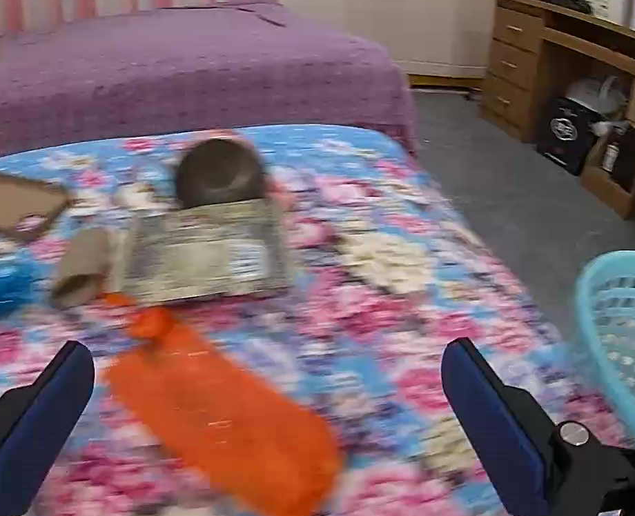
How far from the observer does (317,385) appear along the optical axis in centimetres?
22.9

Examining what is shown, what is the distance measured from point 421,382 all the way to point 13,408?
206 millimetres

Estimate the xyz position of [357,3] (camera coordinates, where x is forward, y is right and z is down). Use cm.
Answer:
(213.8, 26.7, -144.5)

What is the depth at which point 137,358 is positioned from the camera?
22.3cm

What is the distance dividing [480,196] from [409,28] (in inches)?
56.60

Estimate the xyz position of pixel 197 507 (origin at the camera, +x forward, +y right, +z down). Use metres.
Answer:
(0.166, -0.051, 0.116)

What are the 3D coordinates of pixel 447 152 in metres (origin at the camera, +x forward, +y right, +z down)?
(1.761, 0.574, -0.445)

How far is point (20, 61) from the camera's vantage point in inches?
39.52

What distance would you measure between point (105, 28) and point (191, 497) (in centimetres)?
189.3

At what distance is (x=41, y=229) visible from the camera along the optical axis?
30.6 cm

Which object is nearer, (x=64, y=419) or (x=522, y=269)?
(x=64, y=419)

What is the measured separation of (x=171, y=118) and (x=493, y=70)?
1848 mm

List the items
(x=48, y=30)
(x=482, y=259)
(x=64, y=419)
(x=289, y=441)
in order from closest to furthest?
(x=64, y=419), (x=289, y=441), (x=482, y=259), (x=48, y=30)

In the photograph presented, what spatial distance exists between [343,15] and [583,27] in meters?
1.337

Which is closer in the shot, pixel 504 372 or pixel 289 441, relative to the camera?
pixel 289 441

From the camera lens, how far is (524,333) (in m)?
0.261

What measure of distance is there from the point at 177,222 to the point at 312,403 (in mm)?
165

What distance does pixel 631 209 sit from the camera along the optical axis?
1.413m

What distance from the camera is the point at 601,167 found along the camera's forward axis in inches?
61.69

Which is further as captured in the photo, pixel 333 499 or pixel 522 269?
pixel 522 269

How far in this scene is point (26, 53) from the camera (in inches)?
43.61

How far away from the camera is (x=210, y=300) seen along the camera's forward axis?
10.64 inches

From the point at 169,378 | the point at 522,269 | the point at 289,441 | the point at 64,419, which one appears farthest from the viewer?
the point at 522,269
